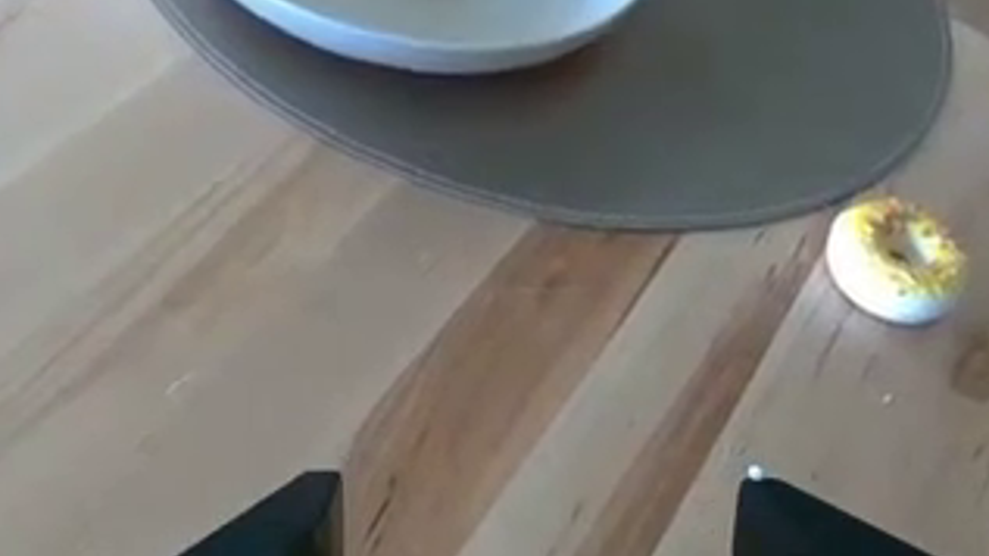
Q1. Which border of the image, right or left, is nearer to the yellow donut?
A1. right

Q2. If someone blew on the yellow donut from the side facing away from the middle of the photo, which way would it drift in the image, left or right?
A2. left

